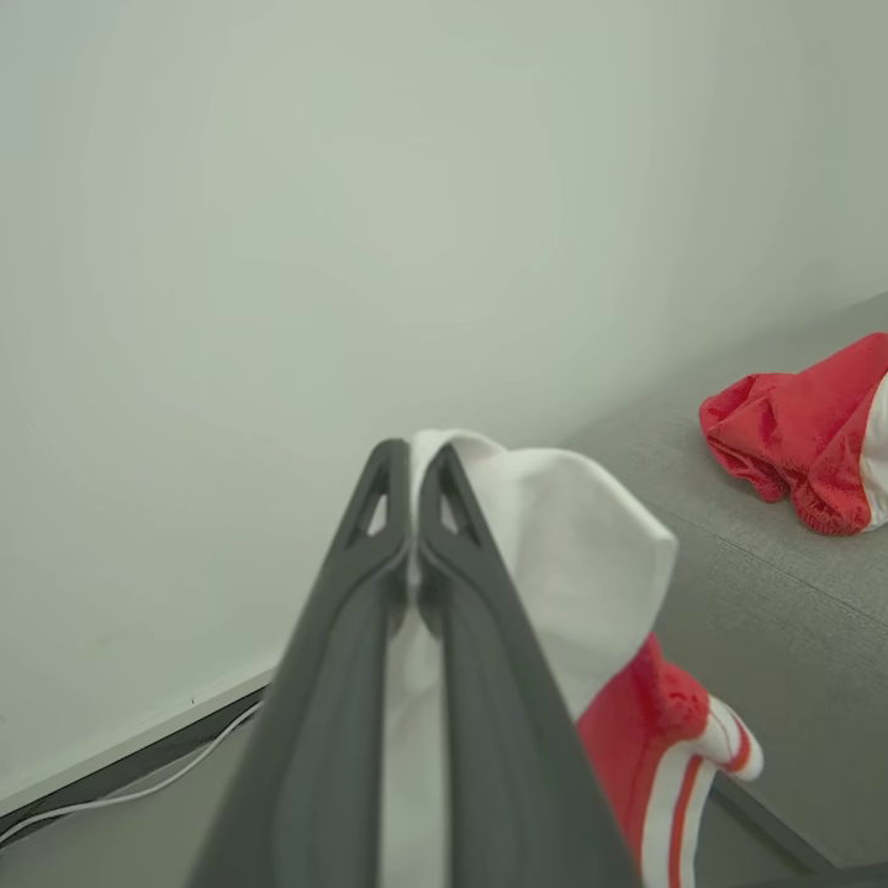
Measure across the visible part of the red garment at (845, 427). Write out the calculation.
True span ≈ 12.3 cm
Edge pixels: (823, 362), (879, 525)
Span in pixels = √((879 - 823)² + (525 - 362)²) = 172 px
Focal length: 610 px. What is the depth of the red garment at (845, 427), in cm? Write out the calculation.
Distance = focal length × true span / span in pixels = 610 × 12.3 / 172 = 43.6 cm
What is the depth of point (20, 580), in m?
0.520
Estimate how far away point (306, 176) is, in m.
0.531
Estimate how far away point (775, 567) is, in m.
0.438
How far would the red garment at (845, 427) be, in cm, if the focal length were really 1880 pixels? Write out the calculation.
Distance = focal length × true span / span in pixels = 1880 × 12.3 / 172 = 134.4 cm
